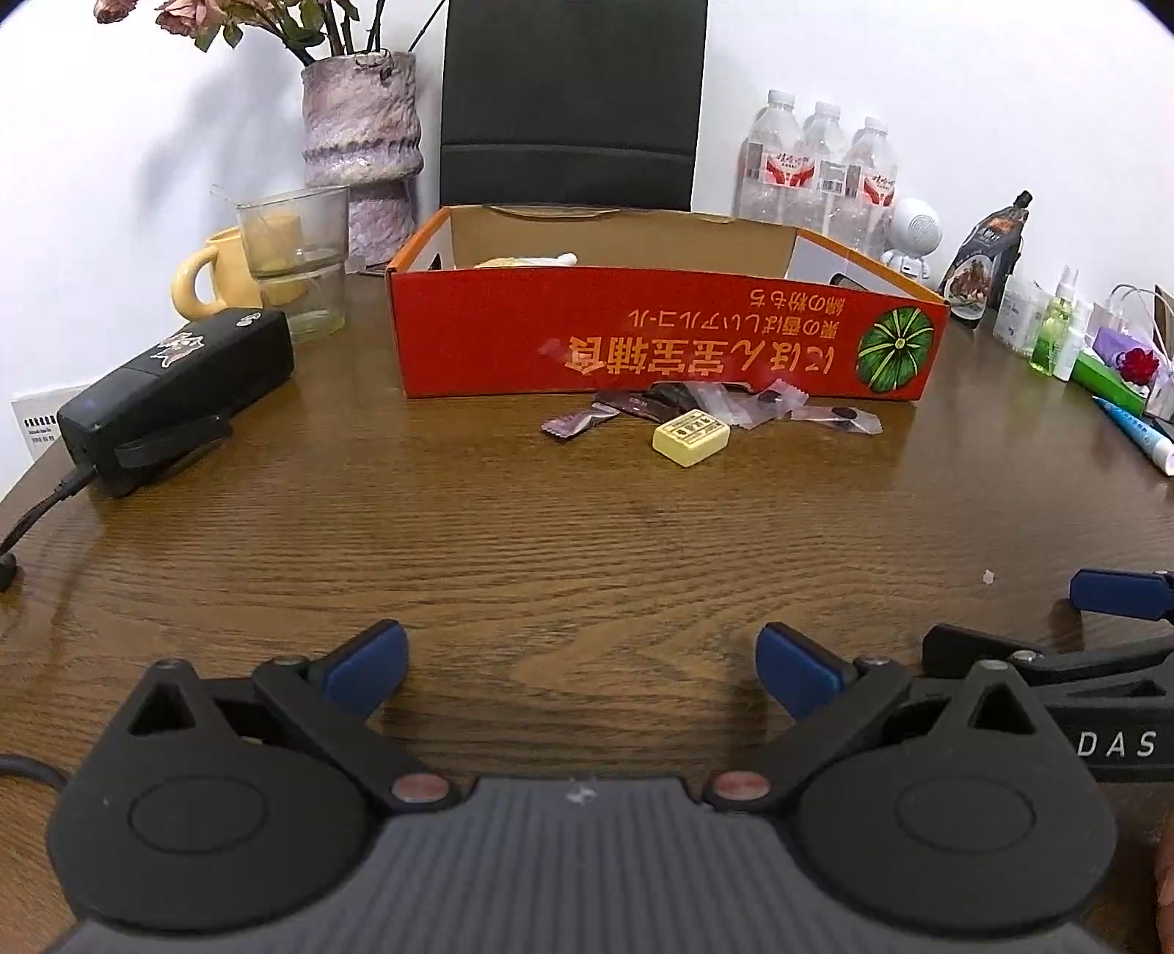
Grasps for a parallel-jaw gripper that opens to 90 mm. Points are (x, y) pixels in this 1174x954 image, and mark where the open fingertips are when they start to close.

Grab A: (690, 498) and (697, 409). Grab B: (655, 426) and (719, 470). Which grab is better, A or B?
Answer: B

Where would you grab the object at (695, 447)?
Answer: [[625, 470], [751, 429]]

